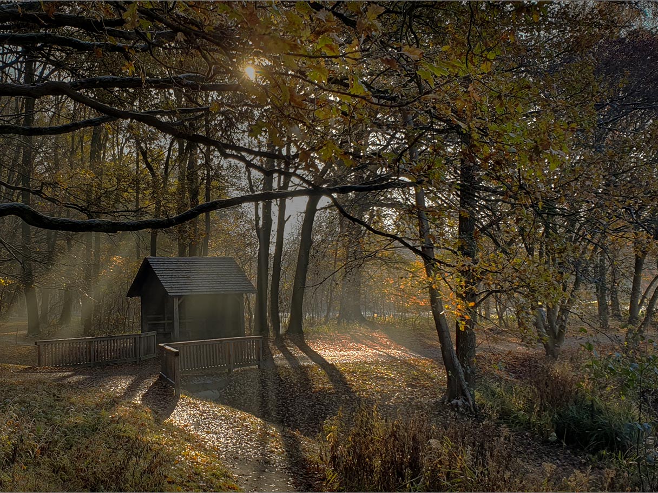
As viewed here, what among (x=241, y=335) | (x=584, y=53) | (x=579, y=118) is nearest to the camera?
(x=579, y=118)

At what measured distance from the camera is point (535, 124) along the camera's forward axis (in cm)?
473

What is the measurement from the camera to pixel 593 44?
9614 millimetres

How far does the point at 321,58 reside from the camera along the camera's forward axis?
9.12 ft

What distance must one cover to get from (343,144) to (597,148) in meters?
7.29

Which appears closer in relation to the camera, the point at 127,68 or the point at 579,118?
the point at 127,68

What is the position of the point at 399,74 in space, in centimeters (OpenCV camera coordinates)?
(66, -168, 450)

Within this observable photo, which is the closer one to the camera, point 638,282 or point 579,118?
point 579,118

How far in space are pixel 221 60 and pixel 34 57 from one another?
4.66 metres

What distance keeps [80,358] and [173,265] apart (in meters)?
4.16

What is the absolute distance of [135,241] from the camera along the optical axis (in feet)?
85.1

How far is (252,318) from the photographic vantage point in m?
29.6

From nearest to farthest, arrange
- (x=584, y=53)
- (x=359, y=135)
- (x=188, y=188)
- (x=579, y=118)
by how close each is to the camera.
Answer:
(x=359, y=135) < (x=579, y=118) < (x=584, y=53) < (x=188, y=188)

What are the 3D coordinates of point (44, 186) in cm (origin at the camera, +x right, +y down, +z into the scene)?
(-552, -117, 824)

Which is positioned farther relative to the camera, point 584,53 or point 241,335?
point 241,335

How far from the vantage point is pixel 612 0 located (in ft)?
30.8

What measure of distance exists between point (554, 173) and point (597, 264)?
520cm

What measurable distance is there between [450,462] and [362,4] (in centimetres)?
545

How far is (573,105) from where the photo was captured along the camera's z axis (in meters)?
7.31

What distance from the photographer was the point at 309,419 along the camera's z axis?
9.76m

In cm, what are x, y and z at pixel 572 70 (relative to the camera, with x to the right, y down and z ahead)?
(431, -317, 861)

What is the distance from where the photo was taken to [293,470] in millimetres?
6642

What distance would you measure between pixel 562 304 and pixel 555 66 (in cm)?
507
